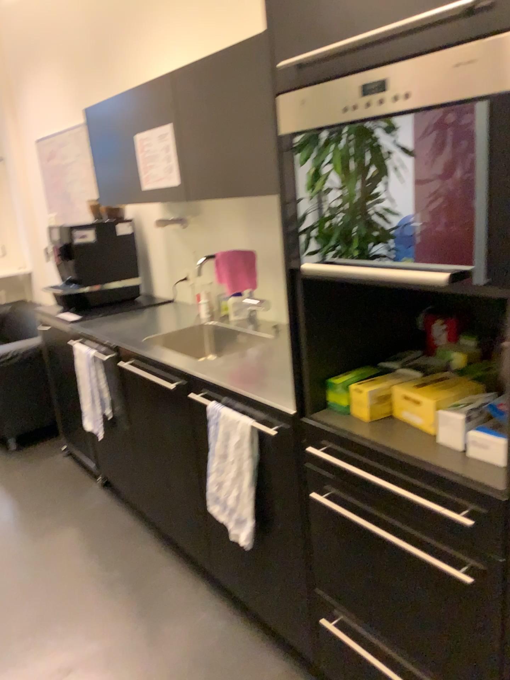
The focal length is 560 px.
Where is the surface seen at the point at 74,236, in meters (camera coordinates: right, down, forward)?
(-0.94, -0.50, 2.95)

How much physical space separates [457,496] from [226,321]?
1.62 m

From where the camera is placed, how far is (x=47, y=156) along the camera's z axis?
13.5 feet

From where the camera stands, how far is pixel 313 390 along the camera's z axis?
1.42 meters

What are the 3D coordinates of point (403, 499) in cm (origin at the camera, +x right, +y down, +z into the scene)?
(33, 37, 124)

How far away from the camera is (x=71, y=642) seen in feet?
6.31

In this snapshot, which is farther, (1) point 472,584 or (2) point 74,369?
(2) point 74,369

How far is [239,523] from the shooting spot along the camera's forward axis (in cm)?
180

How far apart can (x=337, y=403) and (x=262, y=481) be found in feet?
1.42

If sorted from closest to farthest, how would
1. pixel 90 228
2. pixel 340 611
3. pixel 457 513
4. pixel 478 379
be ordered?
1. pixel 457 513
2. pixel 478 379
3. pixel 340 611
4. pixel 90 228

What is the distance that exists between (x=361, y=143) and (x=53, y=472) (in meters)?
2.69

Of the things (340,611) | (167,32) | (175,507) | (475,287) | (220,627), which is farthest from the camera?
(167,32)

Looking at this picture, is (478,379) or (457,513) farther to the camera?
(478,379)

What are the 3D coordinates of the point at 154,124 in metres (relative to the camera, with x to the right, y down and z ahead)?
(-0.40, -0.82, 2.23)

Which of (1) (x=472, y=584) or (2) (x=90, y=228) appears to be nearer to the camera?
(1) (x=472, y=584)

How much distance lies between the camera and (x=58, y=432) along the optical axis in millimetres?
3488

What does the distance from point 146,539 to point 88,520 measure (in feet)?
1.19

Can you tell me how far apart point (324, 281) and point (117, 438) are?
5.53 feet

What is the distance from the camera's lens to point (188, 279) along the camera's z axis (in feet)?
9.82

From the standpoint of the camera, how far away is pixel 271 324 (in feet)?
7.64

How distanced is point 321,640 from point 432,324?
103cm

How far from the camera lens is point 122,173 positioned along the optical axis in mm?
2496

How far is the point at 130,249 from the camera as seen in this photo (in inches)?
121
